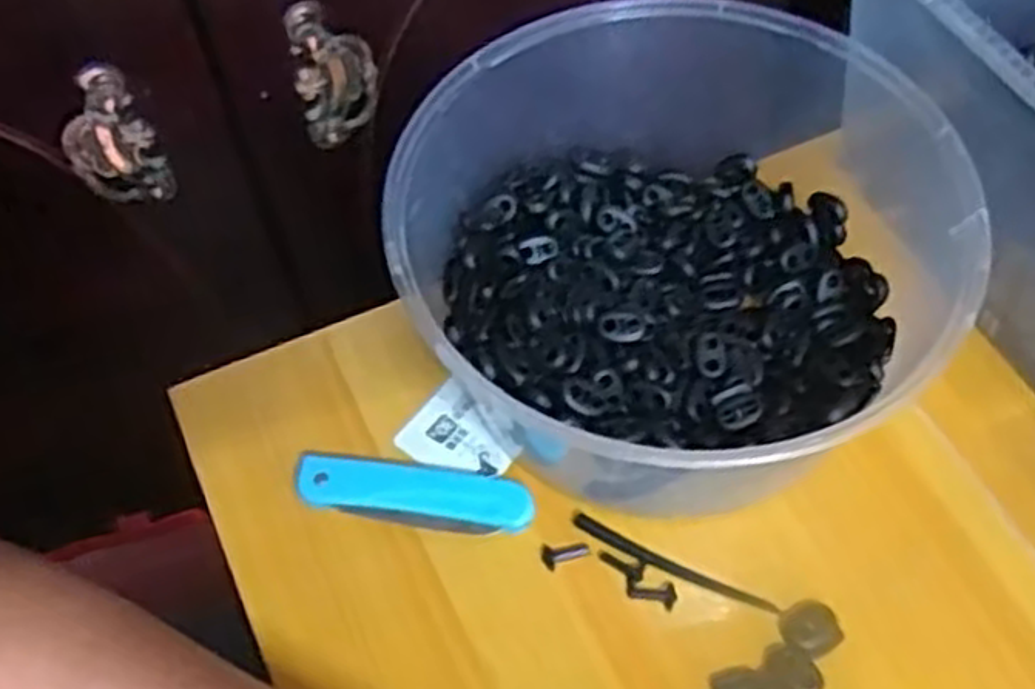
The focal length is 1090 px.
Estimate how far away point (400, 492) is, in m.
0.452
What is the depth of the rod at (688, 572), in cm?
44.4
